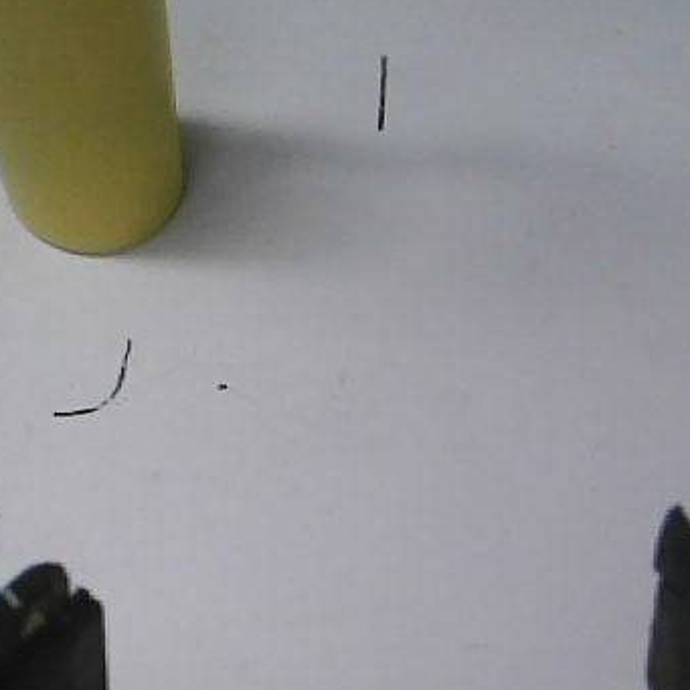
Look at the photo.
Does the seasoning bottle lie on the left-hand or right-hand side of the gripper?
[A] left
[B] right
A
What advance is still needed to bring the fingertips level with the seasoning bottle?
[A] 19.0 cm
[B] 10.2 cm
A
